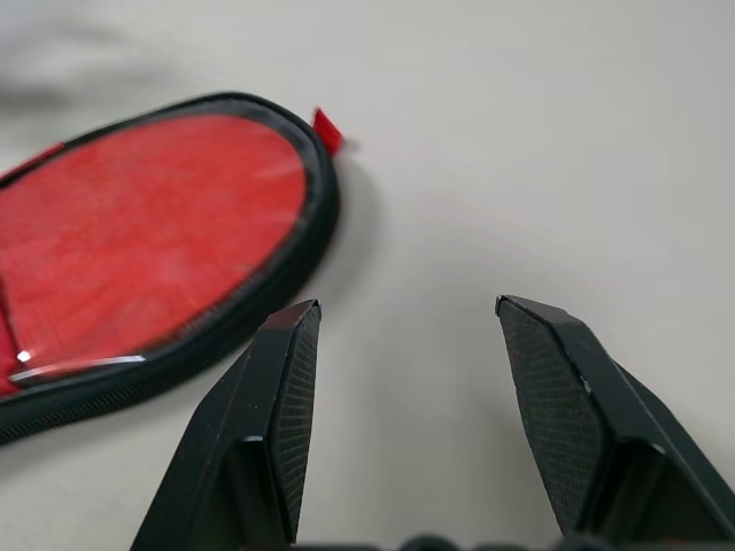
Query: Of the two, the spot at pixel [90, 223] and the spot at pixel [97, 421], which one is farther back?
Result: the spot at pixel [90, 223]
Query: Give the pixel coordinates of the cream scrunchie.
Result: I'd need a view that shows the cream scrunchie, and this one doesn't.
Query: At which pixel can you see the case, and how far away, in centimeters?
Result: [139, 241], 20.0 cm
